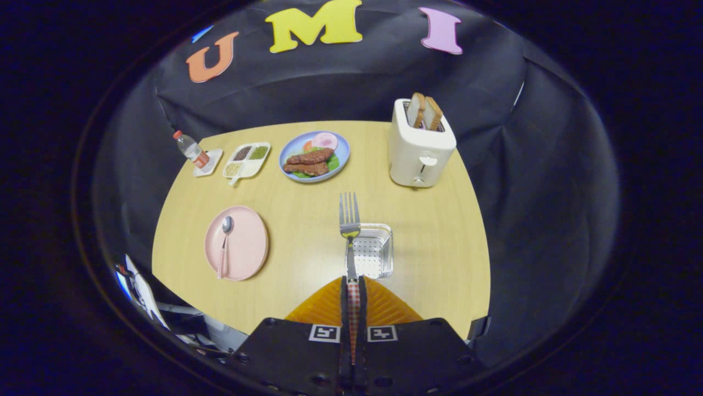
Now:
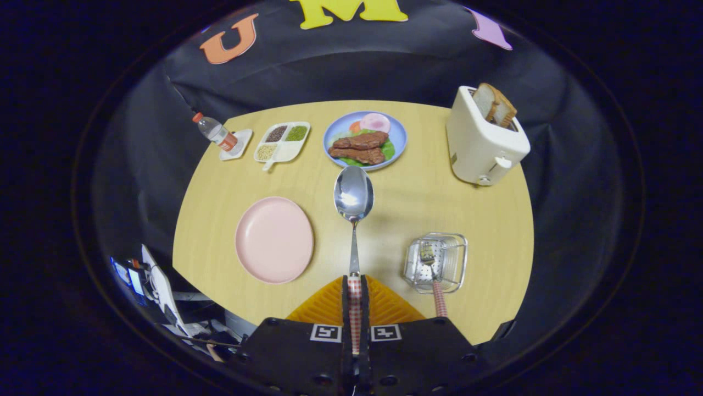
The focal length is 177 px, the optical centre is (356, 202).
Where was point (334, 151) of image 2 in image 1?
[287, 167]
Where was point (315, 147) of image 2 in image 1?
[273, 164]
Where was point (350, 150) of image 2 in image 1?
[300, 165]
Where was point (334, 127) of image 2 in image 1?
[289, 146]
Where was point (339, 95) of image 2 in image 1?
[298, 117]
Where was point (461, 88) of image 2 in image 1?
[397, 101]
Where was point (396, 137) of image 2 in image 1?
[342, 152]
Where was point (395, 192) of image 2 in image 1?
[338, 199]
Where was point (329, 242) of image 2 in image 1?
[281, 244]
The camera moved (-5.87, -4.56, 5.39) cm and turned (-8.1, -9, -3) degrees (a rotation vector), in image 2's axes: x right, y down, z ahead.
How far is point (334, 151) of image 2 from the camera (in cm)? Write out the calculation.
Match in image 1: (287, 167)
Lens distortion: too large to triangulate
Depth by eye: about 39.6 cm
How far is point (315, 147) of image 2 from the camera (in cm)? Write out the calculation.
Match in image 1: (273, 164)
Lens distortion: too large to triangulate
Depth by eye: about 44.3 cm
